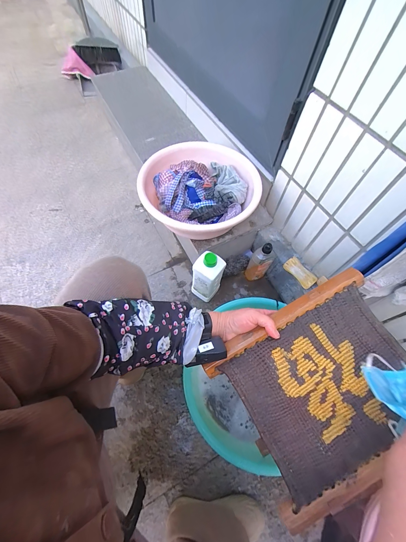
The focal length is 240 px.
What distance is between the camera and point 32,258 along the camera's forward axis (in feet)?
3.05

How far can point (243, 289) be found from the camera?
922mm

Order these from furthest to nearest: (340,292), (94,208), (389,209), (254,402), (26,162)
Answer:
1. (26,162)
2. (94,208)
3. (389,209)
4. (340,292)
5. (254,402)

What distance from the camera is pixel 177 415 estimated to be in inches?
27.93

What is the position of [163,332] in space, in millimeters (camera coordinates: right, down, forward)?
(-62, 97, 377)

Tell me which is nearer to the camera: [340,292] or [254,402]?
[254,402]

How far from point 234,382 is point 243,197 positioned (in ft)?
1.90

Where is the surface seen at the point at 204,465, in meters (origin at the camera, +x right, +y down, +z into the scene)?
(0.005, 0.537, 0.662)

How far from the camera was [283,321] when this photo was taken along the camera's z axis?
0.43 m

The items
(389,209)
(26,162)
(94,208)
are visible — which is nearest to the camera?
(389,209)

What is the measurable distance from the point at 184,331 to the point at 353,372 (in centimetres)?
28.7

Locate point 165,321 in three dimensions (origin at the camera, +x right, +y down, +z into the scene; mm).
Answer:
(-61, 82, 389)

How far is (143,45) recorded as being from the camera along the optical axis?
3.809 feet

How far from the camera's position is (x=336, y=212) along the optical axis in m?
0.62

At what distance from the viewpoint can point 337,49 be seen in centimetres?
48.0

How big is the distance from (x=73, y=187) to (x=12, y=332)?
3.495 feet

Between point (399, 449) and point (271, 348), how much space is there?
0.621ft

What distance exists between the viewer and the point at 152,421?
0.70 metres

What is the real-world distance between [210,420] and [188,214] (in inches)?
23.92

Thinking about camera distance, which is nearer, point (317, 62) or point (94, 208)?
point (317, 62)

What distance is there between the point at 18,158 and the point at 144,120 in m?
0.64

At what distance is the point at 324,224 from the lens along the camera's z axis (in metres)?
0.67

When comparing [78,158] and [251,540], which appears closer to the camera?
[251,540]
